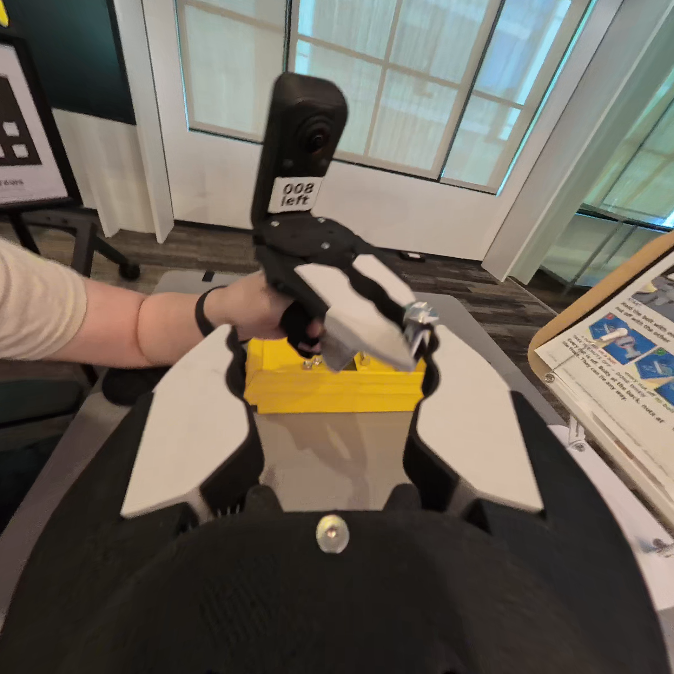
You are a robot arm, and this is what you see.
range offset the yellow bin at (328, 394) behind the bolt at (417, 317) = 0.25 metres
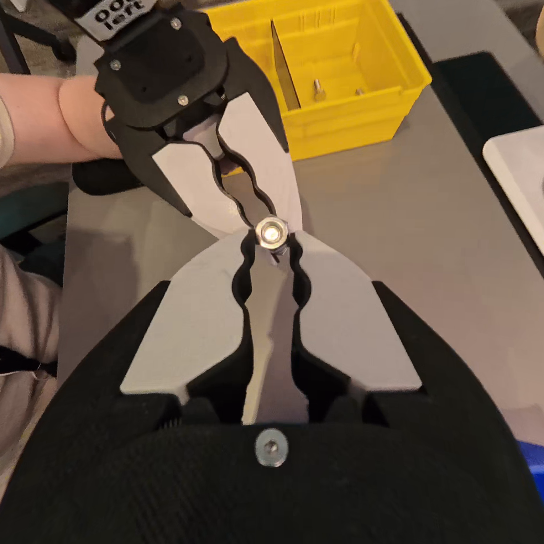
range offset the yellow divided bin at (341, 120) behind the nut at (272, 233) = 0.20 metres
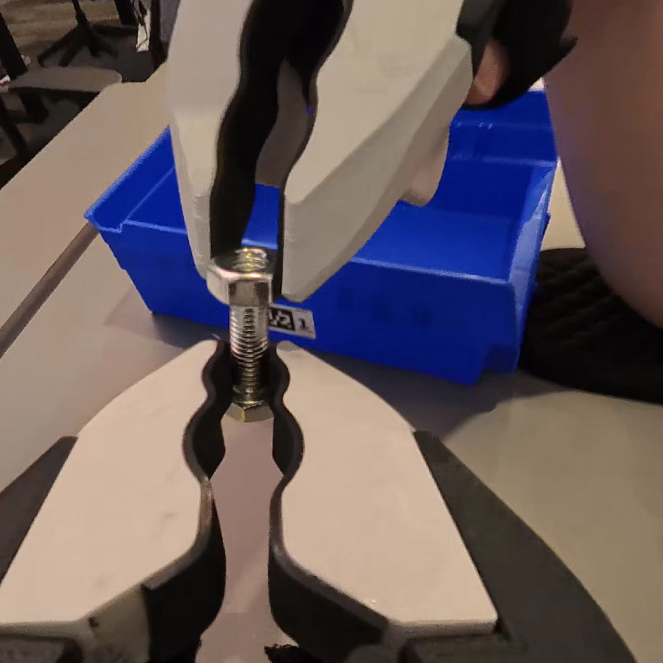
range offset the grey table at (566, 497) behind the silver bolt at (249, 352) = 0.18 metres
